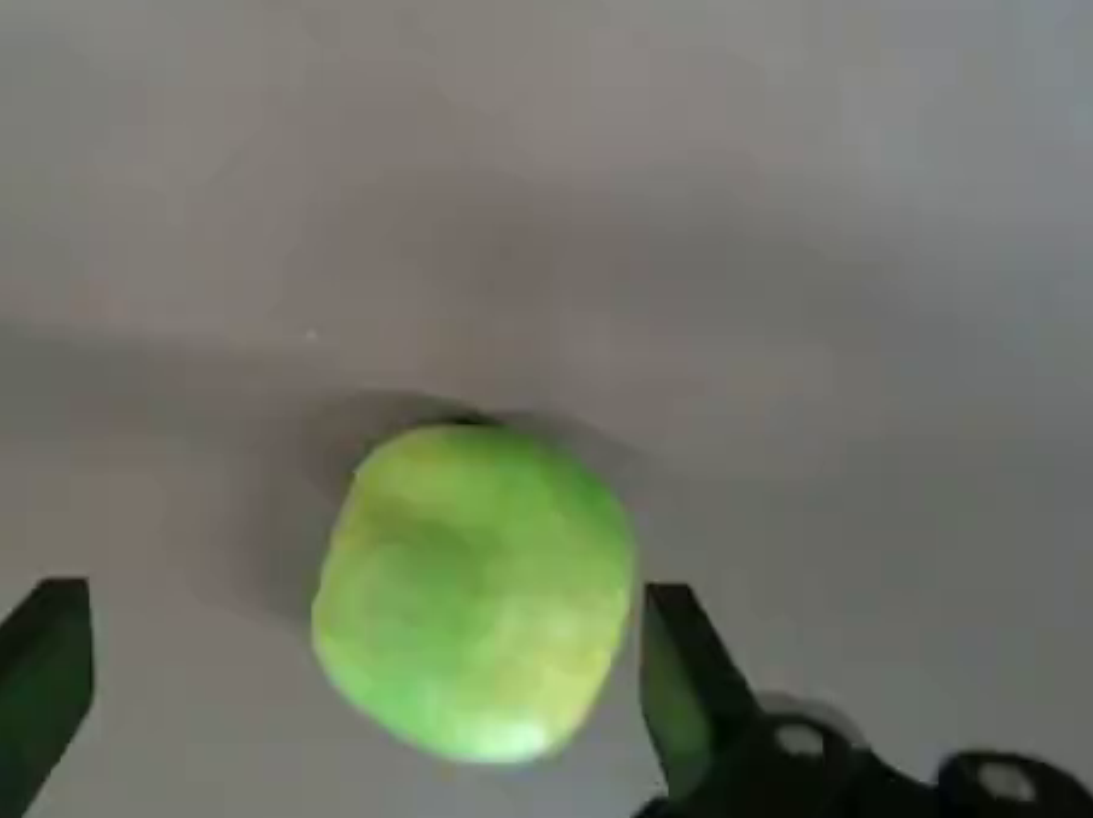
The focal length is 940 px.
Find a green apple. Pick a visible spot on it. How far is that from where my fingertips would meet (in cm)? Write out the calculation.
Where the fingertips would meet: at (372, 597), depth ≈ 15.6 cm
Green apple: at (474, 599), depth ≈ 20.4 cm
Ahead = object depth − fingertip depth = 20.4 − 15.6 = 4.8 cm
Right of the fingertips ≈ 2.0 cm
Down from the fingertips ≈ 1.6 cm
Distance = √(ahead² + right² + down²) = √(4.8² + 2.0² + 1.6²) = 5.4 cm
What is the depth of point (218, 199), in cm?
24.9
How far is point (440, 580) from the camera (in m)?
0.21
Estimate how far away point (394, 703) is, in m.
0.21
